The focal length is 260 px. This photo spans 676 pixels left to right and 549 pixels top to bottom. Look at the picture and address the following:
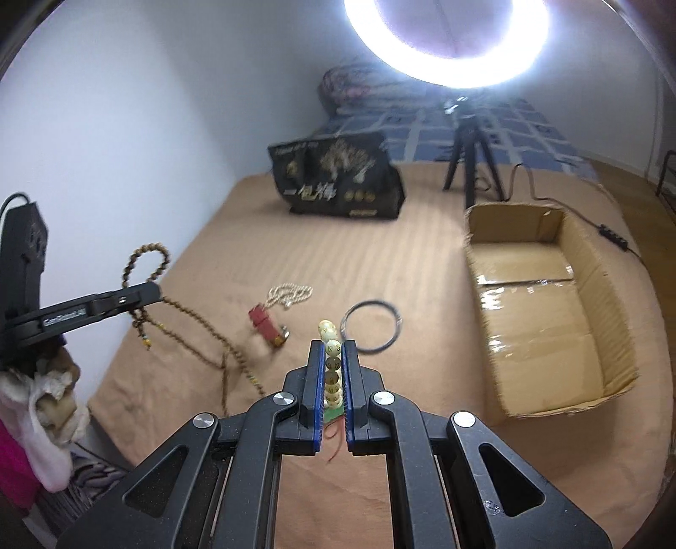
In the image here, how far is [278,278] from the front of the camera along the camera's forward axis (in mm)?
406

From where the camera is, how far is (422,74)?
25.5cm

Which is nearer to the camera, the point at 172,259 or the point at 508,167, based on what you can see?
the point at 508,167

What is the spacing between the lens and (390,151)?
2.055 ft

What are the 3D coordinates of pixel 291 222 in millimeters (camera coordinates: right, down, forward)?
(-80, -114, 500)

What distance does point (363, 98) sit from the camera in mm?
925

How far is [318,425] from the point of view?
71mm

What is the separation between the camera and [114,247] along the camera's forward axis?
0.409m

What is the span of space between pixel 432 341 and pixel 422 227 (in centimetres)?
19.8

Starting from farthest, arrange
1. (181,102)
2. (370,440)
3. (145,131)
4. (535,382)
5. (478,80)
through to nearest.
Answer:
(181,102) → (145,131) → (478,80) → (535,382) → (370,440)

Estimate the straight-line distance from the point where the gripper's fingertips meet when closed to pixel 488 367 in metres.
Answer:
0.151

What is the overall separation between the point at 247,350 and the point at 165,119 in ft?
1.894

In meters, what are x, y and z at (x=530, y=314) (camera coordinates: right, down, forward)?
(0.230, 0.040, 0.236)

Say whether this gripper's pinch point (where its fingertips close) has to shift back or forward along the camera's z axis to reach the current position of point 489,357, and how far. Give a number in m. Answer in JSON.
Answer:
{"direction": "forward", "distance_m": 0.053}

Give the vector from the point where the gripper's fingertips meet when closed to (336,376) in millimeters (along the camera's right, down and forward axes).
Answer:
(1, 11, -7)

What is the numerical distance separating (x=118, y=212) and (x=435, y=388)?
643 millimetres

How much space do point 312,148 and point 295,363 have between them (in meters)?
0.340

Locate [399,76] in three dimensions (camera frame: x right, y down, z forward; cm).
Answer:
(27.7, -84.1, 79.9)

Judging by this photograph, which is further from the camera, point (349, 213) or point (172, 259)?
point (172, 259)

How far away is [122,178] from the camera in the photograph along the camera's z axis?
0.392 meters

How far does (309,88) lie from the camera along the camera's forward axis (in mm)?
905

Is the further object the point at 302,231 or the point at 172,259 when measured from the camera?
the point at 172,259

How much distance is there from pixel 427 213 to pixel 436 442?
40.5 centimetres

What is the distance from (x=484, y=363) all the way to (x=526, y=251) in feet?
0.627

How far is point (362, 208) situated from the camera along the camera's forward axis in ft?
1.401

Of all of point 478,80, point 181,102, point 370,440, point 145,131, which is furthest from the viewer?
point 181,102

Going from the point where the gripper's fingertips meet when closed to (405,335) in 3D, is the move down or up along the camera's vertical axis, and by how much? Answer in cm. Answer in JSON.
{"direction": "down", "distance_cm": 2.6}
